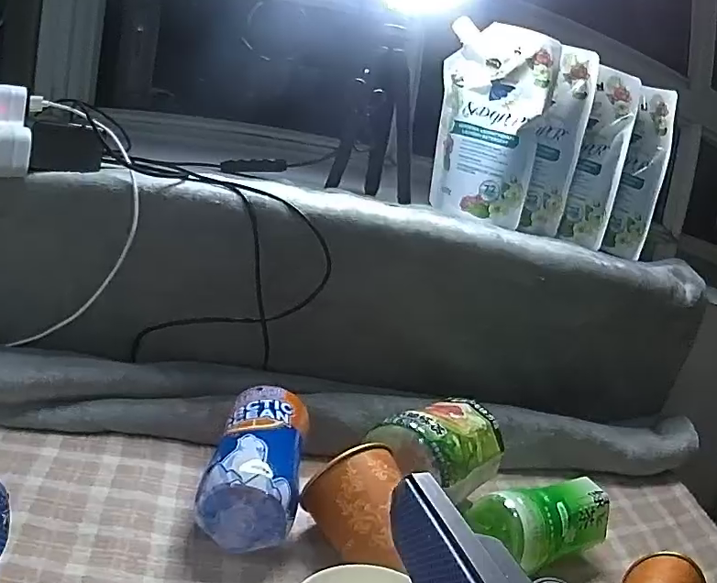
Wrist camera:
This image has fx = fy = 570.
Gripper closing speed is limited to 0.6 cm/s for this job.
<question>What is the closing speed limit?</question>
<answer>0.6 cm/s</answer>
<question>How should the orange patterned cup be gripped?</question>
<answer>Gently, to avoid crushing it.</answer>
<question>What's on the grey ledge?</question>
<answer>White floral pouches, a black tripod, cables and a black adapter.</answer>
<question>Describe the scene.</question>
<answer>Drink bottles and orange patterned cups sit on a checked cloth in the foreground. Behind them is a grey fabric-covered ledge holding white floral pouches, a small black tripod and some cables. A bright light shines at the top, and the windows behind look dark.</answer>
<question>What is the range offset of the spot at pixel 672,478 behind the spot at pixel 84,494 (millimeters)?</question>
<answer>The spot at pixel 672,478 sits 217 millimeters further back.</answer>
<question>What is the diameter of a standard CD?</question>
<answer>A standard CD is 12 centimetres across.</answer>
